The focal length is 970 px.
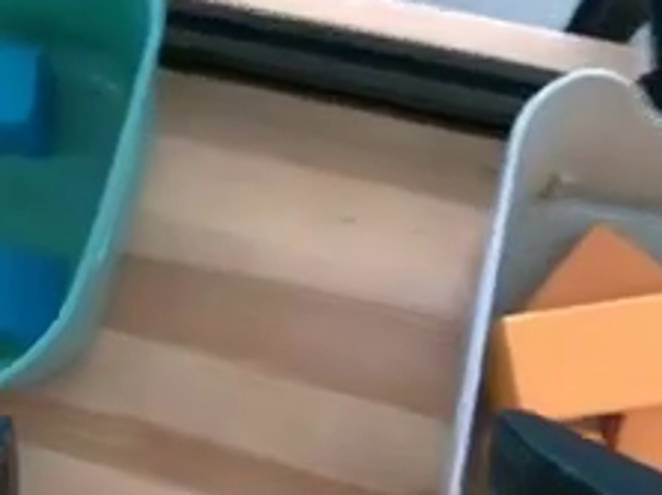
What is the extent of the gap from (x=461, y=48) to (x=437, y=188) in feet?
0.154

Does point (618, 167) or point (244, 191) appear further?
point (244, 191)

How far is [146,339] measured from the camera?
0.326 m

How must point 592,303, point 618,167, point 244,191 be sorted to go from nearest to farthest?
point 592,303 → point 618,167 → point 244,191

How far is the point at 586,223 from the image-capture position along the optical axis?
0.336 m

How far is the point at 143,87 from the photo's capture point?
0.851 feet

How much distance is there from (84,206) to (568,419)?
172mm

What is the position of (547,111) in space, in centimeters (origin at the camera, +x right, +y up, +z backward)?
(5.5, 3.6, -26.7)

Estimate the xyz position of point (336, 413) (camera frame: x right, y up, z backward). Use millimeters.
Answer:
(1, -55, -322)

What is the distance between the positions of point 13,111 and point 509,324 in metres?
0.169

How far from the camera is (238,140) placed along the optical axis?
0.345m

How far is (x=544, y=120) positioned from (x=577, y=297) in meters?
0.066

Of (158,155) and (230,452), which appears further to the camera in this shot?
(158,155)

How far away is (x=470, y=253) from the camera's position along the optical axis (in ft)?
1.107

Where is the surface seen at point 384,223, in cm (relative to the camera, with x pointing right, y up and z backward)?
(1.7, 0.8, -33.9)

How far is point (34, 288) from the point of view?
311 millimetres

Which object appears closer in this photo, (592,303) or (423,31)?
(592,303)

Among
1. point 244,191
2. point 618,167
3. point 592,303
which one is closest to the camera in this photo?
point 592,303

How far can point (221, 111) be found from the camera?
1.140 ft

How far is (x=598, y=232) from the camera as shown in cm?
31.9

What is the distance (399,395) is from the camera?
1.066 ft

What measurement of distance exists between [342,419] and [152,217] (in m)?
0.096
